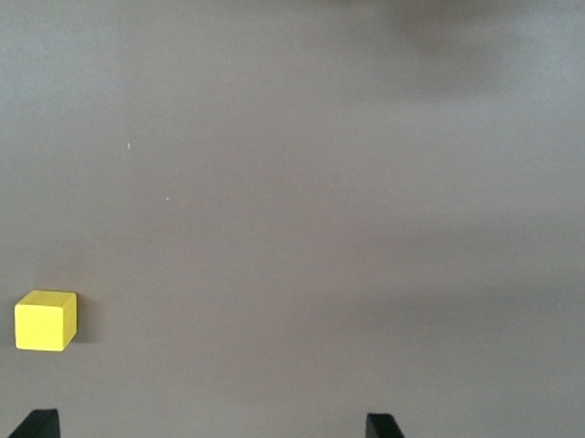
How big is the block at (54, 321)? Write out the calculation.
Physical size ~ 6.4 cm
Endpoints: (14, 321), (77, 321)
Apparent size = 77 - 14 = 63 px
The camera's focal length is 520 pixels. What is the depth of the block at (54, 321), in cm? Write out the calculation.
Distance from the camera = focal length * physical size / apparent size = 520 * 6.4 / 63 = 52.8 cm
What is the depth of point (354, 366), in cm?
60.2
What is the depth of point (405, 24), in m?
0.528
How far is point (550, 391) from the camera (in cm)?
61.4
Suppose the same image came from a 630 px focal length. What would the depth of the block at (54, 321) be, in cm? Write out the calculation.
Distance from the camera = focal length * physical size / apparent size = 630 * 6.4 / 63 = 64.0 cm
